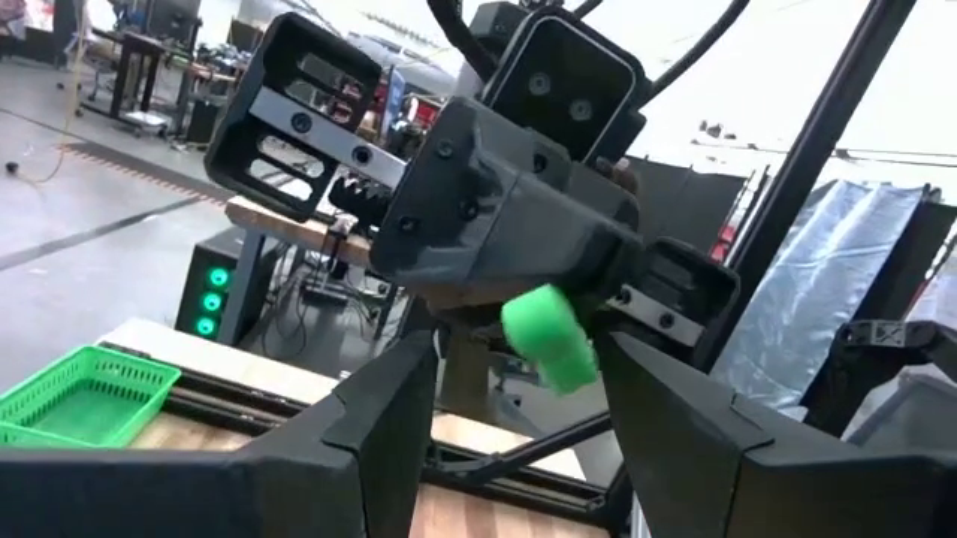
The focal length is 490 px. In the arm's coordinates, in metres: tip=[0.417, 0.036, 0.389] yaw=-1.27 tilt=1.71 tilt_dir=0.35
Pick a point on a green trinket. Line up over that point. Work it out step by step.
Green trinket: pixel (549, 336)
Spot straight below the gripper: below the image
Offset right in the image ≈ 0.000 m
Offset up in the image ≈ -0.014 m, ignoring height (the point only appears above the landing spot because of the viewpoint)
Image right, in the arm's axes = (cos(yaw), sin(yaw)) = (cos(-1.27), sin(-1.27)) = (0.296, -0.955)
Image up, in the arm's axes = (-sin(yaw), cos(yaw)) = (0.955, 0.296)
Move = offset right * image right + offset up * image up = 0.000 * (0.296, -0.955) + (-0.014) * (0.955, 0.296) = (-0.013, -0.004) m
Target = tip + move = (0.417, 0.036) + (-0.013, -0.004) = (0.404, 0.032) m
Distance to move = sqrt((-0.013)^2 + (-0.004)^2) = 0.014 m
Lined up to begin with (within 0.02 m)? 0.014 < 0.02, so yes
